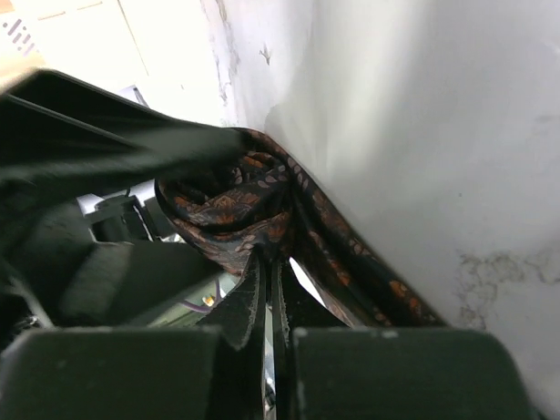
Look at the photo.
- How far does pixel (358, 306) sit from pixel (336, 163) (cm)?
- Roughly 4.6 centimetres
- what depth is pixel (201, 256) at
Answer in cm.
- Roughly 18.7 centimetres
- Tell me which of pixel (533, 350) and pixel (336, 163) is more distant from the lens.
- Pixel (336, 163)
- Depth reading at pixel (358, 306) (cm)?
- Roughly 11.3 centimetres
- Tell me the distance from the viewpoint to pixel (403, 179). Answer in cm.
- Roughly 8.0 centimetres
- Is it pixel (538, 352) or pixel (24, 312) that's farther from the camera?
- Pixel (24, 312)
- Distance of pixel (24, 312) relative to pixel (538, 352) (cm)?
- Roughly 17.6 centimetres
